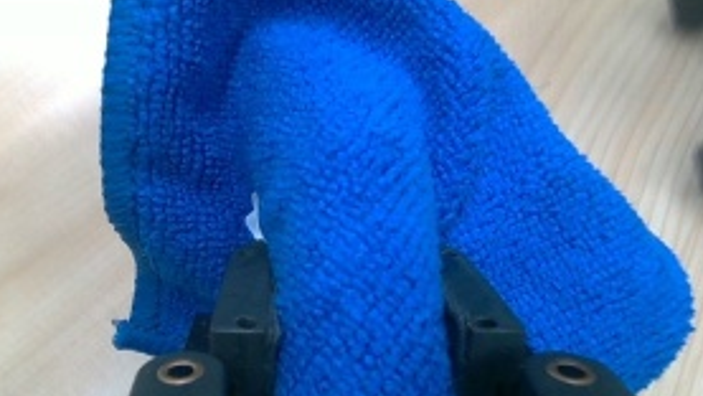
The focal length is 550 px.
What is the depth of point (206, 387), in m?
0.068
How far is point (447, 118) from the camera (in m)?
0.101
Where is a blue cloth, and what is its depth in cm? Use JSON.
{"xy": [310, 87], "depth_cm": 9.4}
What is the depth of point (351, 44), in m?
0.100
